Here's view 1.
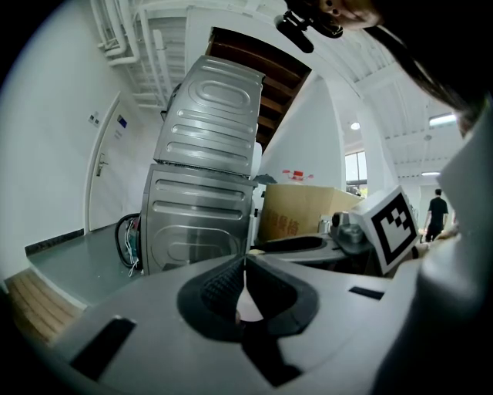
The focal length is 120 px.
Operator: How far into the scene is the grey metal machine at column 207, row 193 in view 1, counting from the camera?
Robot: Approx. 50.6cm
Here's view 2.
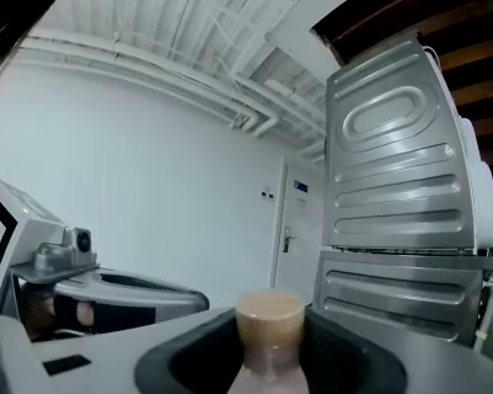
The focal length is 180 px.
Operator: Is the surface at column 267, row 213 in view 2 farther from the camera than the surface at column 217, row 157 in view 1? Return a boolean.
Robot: True
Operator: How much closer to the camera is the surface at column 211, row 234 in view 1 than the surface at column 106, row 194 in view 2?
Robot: 96.9cm
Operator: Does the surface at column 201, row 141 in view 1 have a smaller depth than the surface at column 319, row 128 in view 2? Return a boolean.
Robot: True
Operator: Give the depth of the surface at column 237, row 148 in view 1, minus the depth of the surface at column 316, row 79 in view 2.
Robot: -114.5cm
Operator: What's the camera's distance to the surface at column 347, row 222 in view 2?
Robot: Approx. 54.7cm
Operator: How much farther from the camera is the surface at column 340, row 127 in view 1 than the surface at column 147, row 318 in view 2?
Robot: 77.8cm
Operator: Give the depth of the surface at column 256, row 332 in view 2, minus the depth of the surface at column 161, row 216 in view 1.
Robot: -35.3cm
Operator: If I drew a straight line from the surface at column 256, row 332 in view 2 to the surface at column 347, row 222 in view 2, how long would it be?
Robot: Approx. 56.9cm
